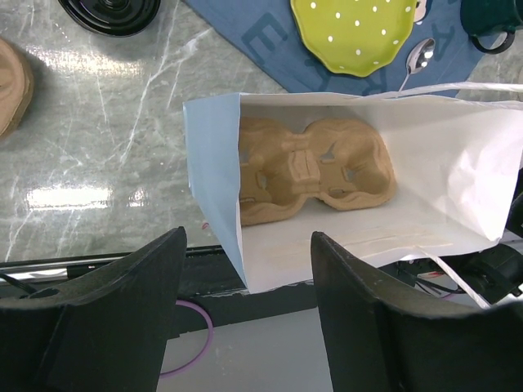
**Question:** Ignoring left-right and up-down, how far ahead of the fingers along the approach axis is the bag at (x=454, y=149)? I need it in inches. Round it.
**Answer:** approximately 5in

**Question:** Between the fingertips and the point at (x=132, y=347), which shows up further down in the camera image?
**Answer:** the point at (x=132, y=347)

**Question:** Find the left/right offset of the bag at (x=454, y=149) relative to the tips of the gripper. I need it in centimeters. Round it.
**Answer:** right by 17cm

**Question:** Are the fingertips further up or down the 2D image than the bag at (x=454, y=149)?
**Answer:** down

